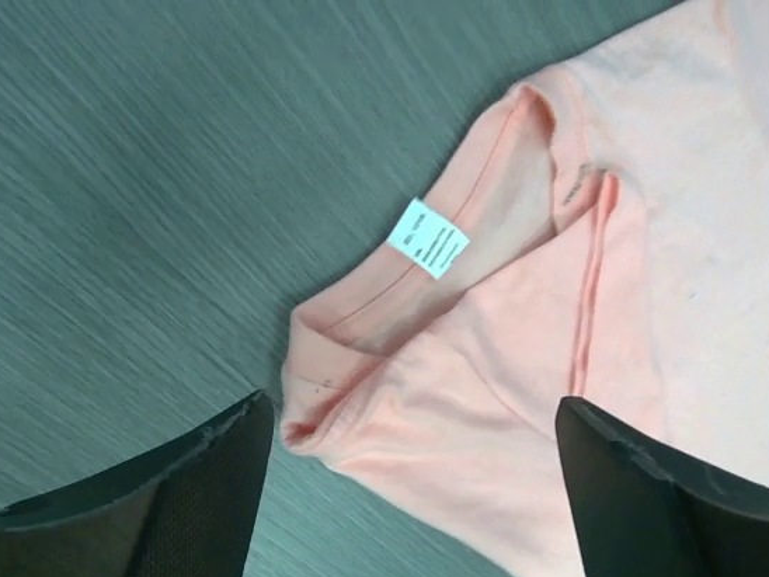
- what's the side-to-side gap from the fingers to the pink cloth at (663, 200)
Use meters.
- Right 0.139 m.
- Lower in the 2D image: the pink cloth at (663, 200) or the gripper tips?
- The gripper tips.
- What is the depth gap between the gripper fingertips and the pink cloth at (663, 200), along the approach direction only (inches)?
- Roughly 7.3 in.
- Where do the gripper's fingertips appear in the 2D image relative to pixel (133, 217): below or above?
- Below.
